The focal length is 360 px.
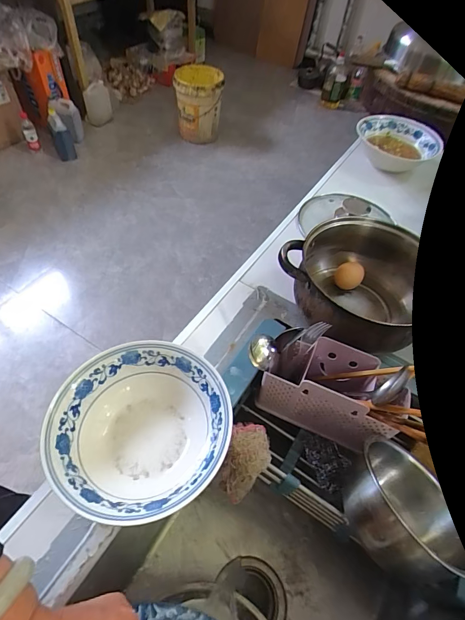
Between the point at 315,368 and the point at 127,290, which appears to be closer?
the point at 315,368

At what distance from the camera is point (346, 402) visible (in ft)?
1.427

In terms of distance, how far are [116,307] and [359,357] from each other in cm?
129.3

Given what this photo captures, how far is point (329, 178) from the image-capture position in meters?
0.836

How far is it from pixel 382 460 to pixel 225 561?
30.4cm

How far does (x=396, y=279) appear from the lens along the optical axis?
60.9 cm

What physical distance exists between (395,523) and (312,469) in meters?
0.144

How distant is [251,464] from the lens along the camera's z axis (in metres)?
0.434

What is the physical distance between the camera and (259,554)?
0.559 m

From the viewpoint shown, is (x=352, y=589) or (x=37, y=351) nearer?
(x=352, y=589)

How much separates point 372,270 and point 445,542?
1.322 ft

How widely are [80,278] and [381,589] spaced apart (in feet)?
5.135

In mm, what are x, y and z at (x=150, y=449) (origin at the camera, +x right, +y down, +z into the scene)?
(-98, 166, 424)

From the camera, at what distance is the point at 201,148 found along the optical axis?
2.394 metres

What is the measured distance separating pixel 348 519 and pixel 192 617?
0.681ft

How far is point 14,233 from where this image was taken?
70.68 inches

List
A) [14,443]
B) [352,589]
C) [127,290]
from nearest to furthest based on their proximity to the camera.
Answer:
[352,589] < [14,443] < [127,290]

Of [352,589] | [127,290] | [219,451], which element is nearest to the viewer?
[219,451]

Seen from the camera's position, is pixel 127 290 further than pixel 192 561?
Yes

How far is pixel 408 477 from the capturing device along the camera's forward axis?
43.6 centimetres

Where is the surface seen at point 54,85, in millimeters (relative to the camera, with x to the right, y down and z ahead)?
(-1086, -1371, 2169)

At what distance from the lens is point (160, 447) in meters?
0.425
